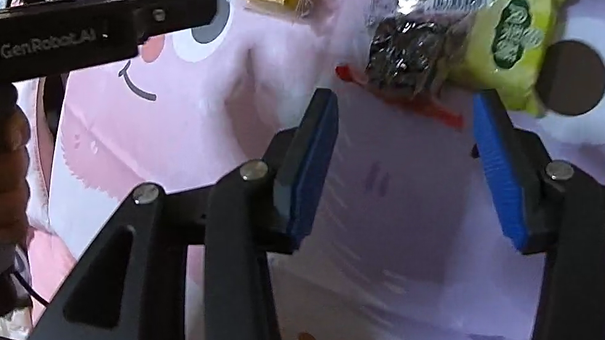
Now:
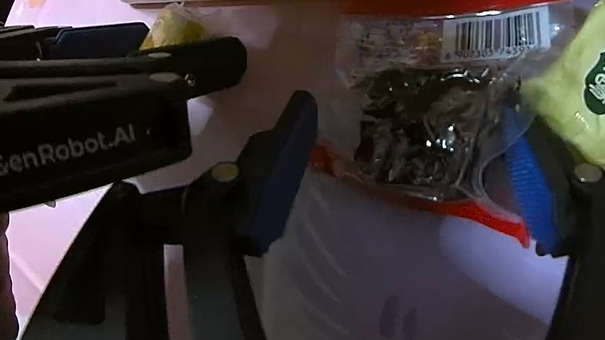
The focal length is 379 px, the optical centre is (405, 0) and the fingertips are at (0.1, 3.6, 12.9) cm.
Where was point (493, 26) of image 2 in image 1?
out of view
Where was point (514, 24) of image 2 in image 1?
out of view
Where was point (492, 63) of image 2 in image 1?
[452, 16]
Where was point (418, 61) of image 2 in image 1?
[410, 11]
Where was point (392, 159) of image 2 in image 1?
[386, 74]
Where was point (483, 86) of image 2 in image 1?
[443, 32]
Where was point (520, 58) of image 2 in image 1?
[469, 14]
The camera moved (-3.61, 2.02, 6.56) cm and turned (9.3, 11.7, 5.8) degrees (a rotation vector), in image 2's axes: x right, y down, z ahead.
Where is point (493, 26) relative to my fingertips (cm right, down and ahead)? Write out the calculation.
Match in image 1: out of view, so can't triangulate
Depth by eye ≈ 13.4 cm
Right of the camera = (x - centre x) · depth / focal length = (493 - 405) · 13.4 / 379 = 3.1 cm
Down from the camera = (y - centre y) · depth / focal length = (26 - 0) · 13.4 / 379 = 0.9 cm
From the fingertips = (right, down, depth) - fingertips = (3.1, 0.9, 13.4) - (0.1, 3.6, 12.9) = (3.0, -2.7, 0.5) cm
Is that point where the fingertips would close? no
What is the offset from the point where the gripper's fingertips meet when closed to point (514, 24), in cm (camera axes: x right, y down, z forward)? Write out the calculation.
Match in image 1: out of view, so can't triangulate
Depth by eye ≈ 13.2 cm
Right of the camera = (x - centre x) · depth / focal length = (514 - 405) · 13.2 / 379 = 3.8 cm
Down from the camera = (y - centre y) · depth / focal length = (24 - 0) · 13.2 / 379 = 0.8 cm
From the fingertips = (right, down, depth) - fingertips = (3.8, 0.8, 13.2) - (0.1, 3.6, 12.9) = (3.7, -2.8, 0.3) cm
Is that point where the fingertips would close? no
